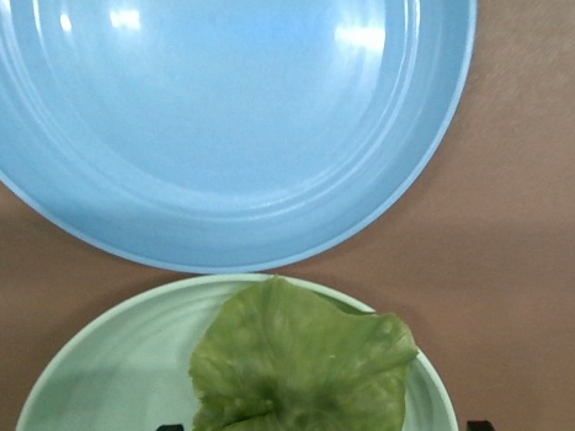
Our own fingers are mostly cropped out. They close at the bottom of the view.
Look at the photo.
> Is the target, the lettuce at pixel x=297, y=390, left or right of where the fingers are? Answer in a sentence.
Aligning the TCP with the lettuce at pixel x=297, y=390 requires a shift to the left.
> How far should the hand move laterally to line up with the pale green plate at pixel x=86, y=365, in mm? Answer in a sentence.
The horizontal offset in the image from the tool tip to the pale green plate at pixel x=86, y=365 is 108 mm left.
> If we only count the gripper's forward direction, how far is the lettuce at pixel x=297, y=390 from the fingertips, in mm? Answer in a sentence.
Looking down the gripper's axis, the fingertips are behind the lettuce at pixel x=297, y=390 by 16 mm.
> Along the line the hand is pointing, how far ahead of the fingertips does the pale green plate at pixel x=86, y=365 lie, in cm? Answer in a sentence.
The pale green plate at pixel x=86, y=365 lies ahead of the gripper tips, along the gripper axis, by 4.4 cm.
